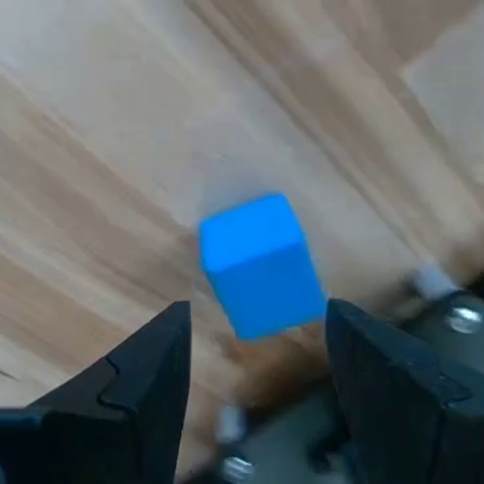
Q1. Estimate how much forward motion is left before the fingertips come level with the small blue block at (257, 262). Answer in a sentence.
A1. In the pointing direction, the distance still to close between the jaws and the small blue block at (257, 262) is 0.021 m.

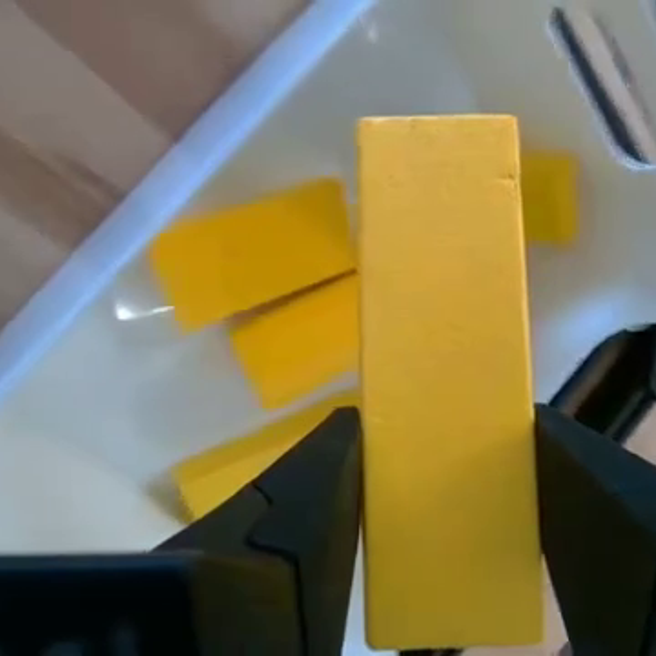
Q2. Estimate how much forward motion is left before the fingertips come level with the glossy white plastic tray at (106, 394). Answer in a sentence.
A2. In the pointing direction, the distance still to close between the jaws and the glossy white plastic tray at (106, 394) is 0.077 m.

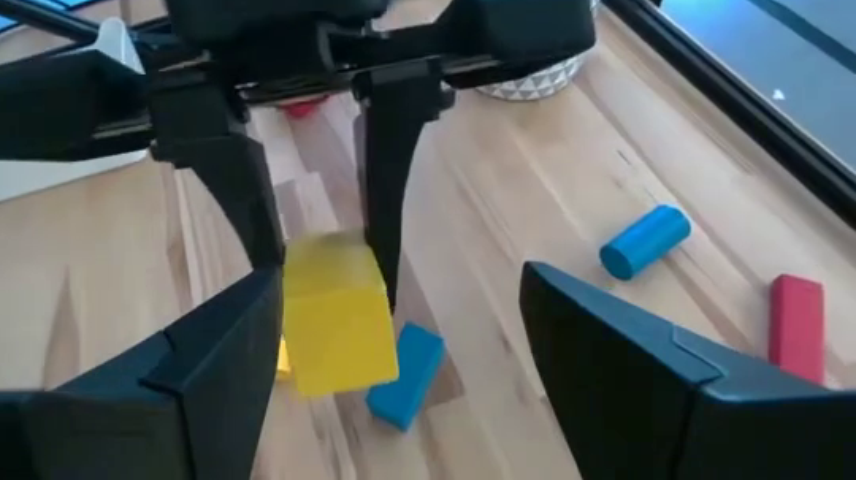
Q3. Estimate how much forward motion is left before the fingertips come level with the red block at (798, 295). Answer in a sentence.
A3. In the pointing direction, the distance still to close between the jaws and the red block at (798, 295) is 0.208 m.

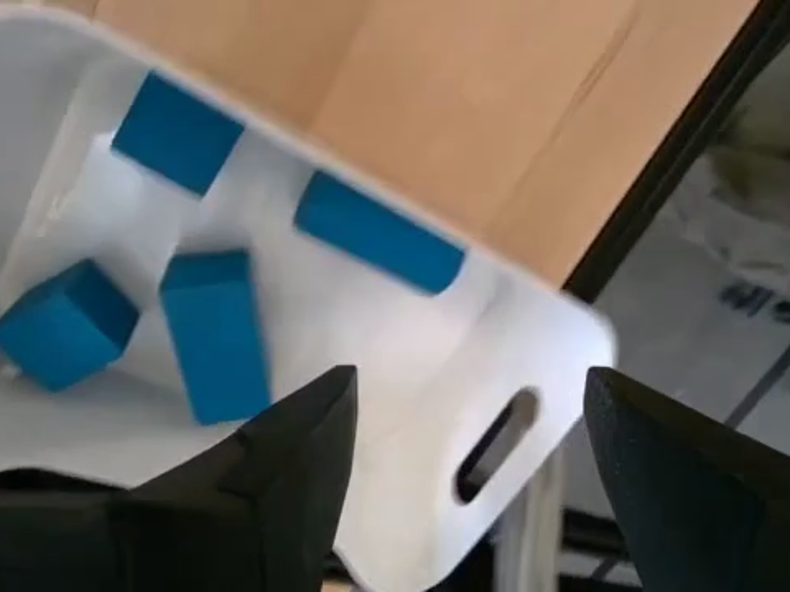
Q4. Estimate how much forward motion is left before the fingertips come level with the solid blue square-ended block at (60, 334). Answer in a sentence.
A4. In the pointing direction, the distance still to close between the jaws and the solid blue square-ended block at (60, 334) is 0.066 m.

